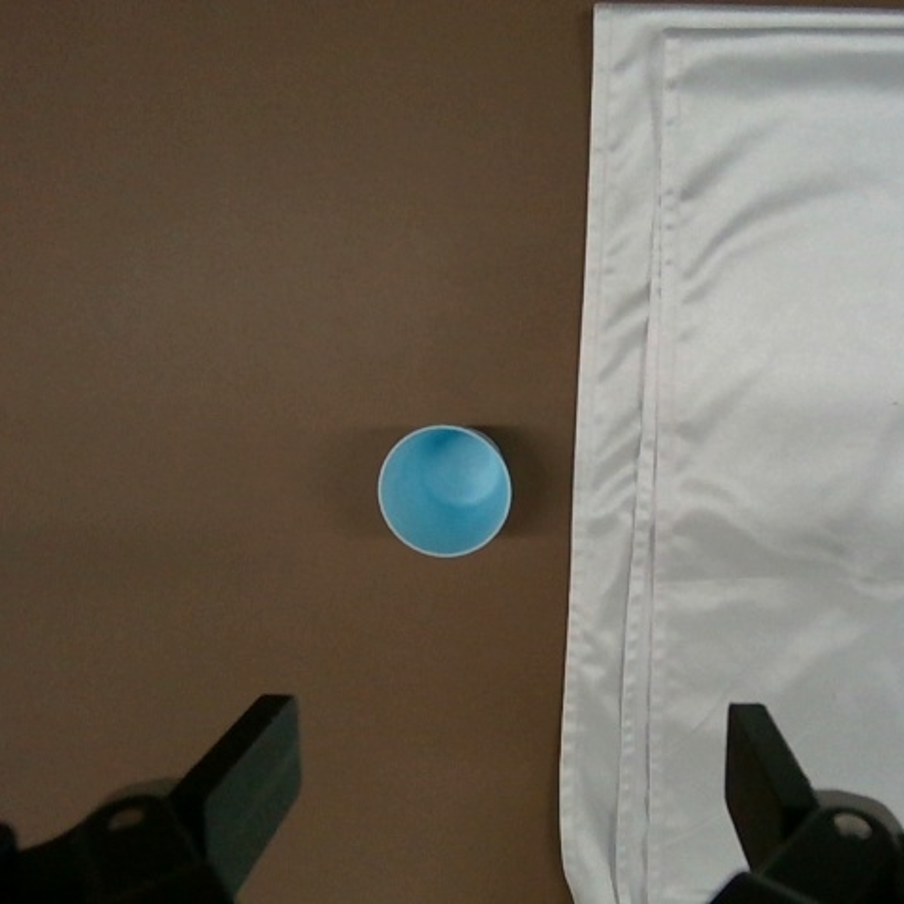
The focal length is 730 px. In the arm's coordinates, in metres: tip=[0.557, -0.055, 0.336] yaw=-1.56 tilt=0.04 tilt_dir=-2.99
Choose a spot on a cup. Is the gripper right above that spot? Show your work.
Cup: at (445, 492)
Where the gripper would land: (542, 487)
Gap right in the picture ~ -0.066 m
Gap up in the picture ~ -0.001 m
Picture right, in the arm's axes = (cos(yaw), sin(yaw)) = (cos(-1.56), sin(-1.56)) = (0.011, -1.000)
Picture up, in the arm's axes = (-sin(yaw), cos(yaw)) = (1.000, 0.011)
Move = gap right * picture right + gap up * picture up = -0.066 * (0.011, -1.000) + (-0.001) * (1.000, 0.011) = (-0.002, 0.066) m
New position = tip + move = (0.557, -0.055) + (-0.002, 0.066) = (0.555, 0.011) m
Length of the move = sqrt((-0.002)**2 + 0.066**2) = 0.066 m
Lined up (within 0.02 m)? 0.066 >= 0.02, so no
